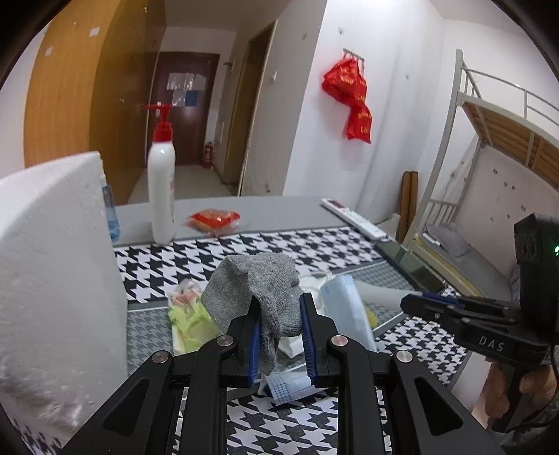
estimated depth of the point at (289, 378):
14 cm
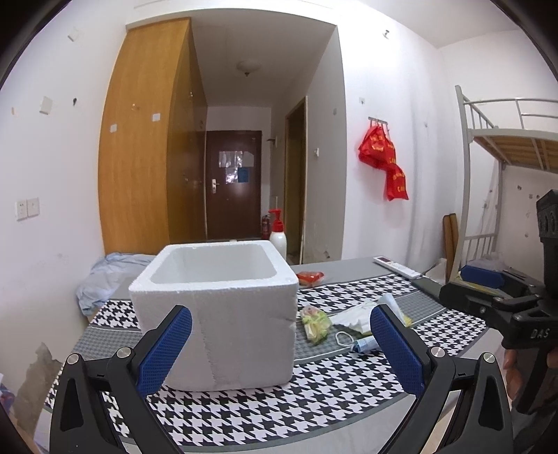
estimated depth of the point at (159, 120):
114 cm
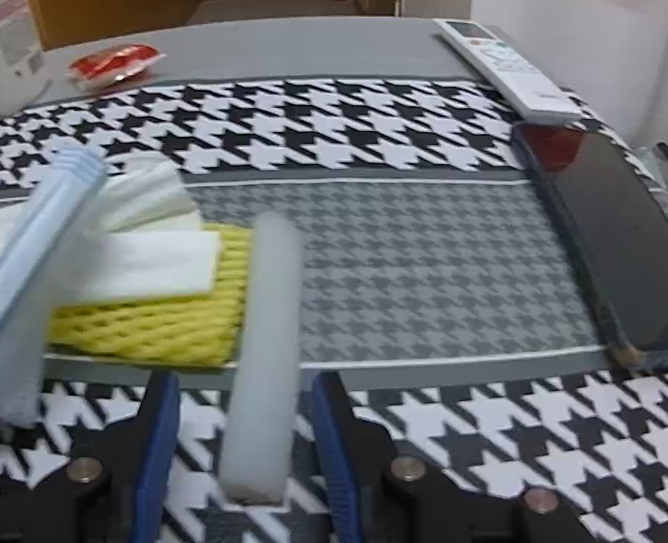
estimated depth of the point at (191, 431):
13 cm
